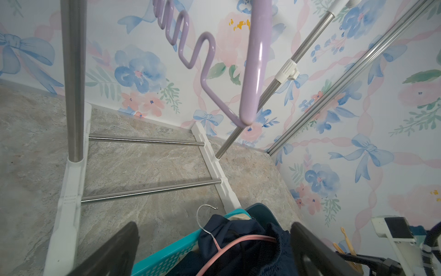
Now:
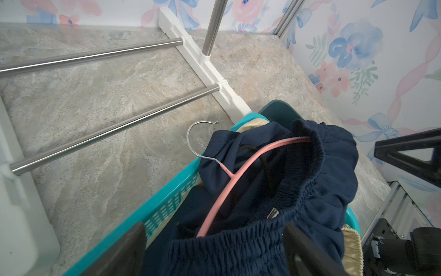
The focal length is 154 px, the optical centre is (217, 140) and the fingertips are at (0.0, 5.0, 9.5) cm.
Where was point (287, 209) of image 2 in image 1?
out of view
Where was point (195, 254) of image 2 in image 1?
out of view
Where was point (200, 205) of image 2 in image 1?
[192, 266]
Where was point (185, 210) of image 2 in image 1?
[181, 268]
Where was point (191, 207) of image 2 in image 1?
[185, 266]
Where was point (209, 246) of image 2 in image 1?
out of view
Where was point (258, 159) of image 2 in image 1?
[239, 245]
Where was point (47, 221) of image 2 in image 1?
[76, 247]
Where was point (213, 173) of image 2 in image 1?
[207, 244]
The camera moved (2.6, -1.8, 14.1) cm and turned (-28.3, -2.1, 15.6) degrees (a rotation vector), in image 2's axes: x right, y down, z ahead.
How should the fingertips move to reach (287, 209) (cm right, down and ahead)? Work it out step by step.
Match in image 1: out of view, so can't triangulate
Depth ≈ 14.8 cm
Right of the camera ≈ 6.7 cm
Down from the camera ≈ 6.2 cm
Offset = (right, down, depth) - fingertips = (6.7, 6.2, 14.8) - (0.0, 5.0, 9.5) = (6.7, 1.2, 5.3) cm
Between the fingers? no
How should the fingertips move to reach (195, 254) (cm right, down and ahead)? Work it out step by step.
Match in image 1: out of view, so can't triangulate
Depth ≈ 12.0 cm
Right of the camera ≈ -1.7 cm
Down from the camera ≈ 8.3 cm
Offset = (right, down, depth) - fingertips = (-1.7, 8.3, 12.0) - (0.0, 5.0, 9.5) = (-1.7, 3.3, 2.5) cm
Between the fingers? no
